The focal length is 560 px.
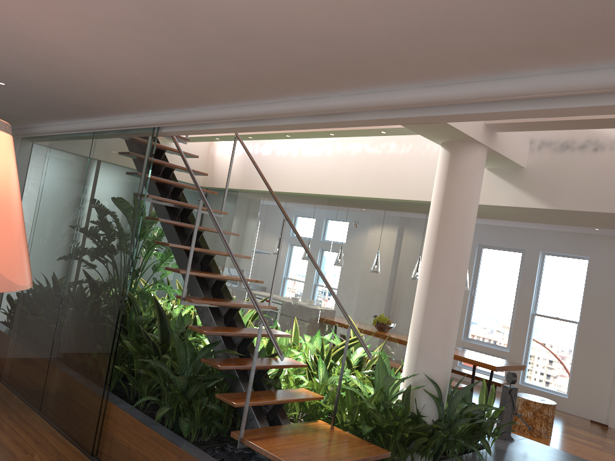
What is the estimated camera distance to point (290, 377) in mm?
4471

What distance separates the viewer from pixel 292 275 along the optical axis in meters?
6.20

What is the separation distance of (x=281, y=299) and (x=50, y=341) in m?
2.52

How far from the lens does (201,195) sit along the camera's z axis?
3.73 m

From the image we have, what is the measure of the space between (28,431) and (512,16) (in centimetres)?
411

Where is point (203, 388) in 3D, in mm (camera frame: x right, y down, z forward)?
(-661, 1004, 3550)

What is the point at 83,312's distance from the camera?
4135 millimetres

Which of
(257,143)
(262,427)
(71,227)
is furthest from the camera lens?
(257,143)

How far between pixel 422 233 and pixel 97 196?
2806 mm

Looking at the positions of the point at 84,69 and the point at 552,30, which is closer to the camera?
the point at 552,30

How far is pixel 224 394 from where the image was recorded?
3376 mm

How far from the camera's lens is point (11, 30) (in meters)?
2.47

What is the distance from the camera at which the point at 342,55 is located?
208cm

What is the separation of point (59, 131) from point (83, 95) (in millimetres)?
1467

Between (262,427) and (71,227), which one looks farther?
(71,227)

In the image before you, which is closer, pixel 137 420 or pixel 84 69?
pixel 84 69

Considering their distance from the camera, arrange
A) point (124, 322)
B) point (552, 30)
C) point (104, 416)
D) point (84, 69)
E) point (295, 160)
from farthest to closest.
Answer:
point (295, 160)
point (124, 322)
point (104, 416)
point (84, 69)
point (552, 30)

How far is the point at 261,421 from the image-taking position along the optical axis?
3.44 m

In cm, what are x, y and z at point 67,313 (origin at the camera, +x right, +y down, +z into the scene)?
(-186, 64, 432)

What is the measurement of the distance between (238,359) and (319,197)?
278 cm

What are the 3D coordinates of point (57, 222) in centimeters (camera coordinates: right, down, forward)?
(-210, -7, 471)

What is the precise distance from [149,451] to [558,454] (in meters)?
3.25

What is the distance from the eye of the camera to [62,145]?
490 cm
